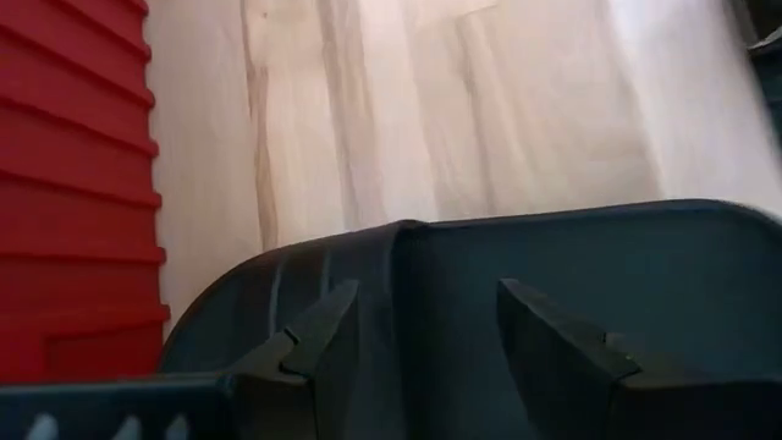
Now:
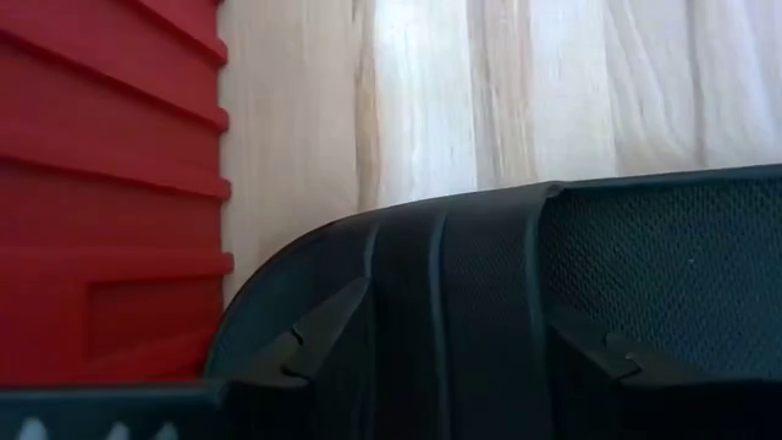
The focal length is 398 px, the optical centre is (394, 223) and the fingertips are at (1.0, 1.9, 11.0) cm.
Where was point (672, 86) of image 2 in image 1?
[467, 155]
